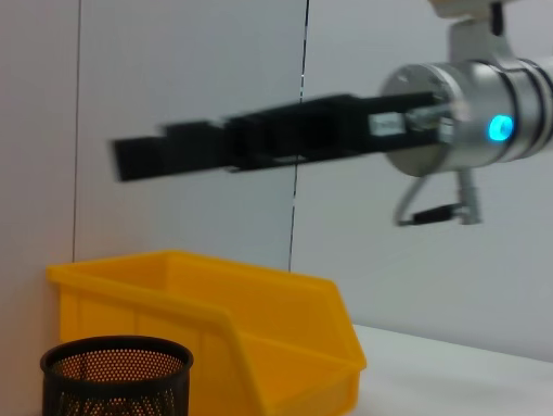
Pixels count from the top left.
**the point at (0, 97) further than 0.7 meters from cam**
No.

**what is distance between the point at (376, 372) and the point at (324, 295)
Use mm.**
204 millimeters.

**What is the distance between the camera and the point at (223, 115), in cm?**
73.2 centimeters.

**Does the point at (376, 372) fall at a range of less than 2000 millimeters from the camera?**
Yes.

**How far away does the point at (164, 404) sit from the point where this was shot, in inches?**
13.8 inches.

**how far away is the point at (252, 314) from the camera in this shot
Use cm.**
57.7 centimeters.

